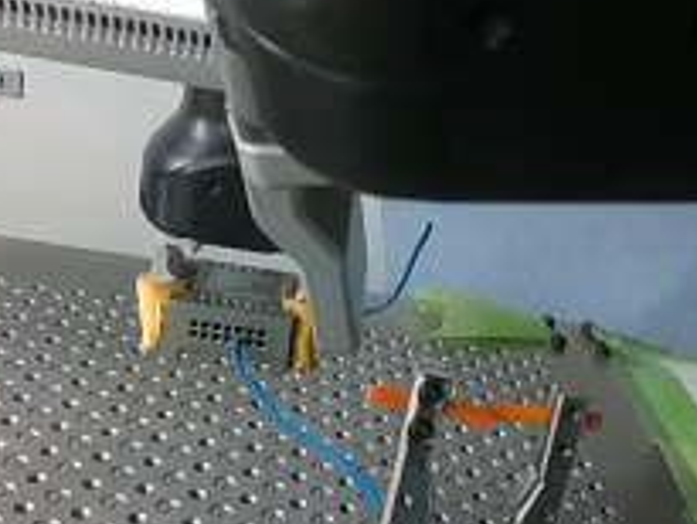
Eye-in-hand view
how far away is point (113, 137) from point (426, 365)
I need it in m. 0.596 metres
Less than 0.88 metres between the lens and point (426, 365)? Yes
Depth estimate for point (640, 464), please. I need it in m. 0.505 metres
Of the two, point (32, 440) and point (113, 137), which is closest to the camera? Point (32, 440)
